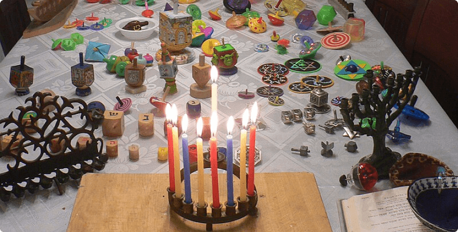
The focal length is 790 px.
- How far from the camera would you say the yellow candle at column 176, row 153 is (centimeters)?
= 74.5
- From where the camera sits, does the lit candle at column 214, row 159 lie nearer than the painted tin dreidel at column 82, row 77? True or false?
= true
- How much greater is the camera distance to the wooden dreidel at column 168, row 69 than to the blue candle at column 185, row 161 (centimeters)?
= 34.6
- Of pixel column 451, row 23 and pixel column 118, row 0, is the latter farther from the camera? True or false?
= true
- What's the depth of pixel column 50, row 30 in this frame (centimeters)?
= 129.6
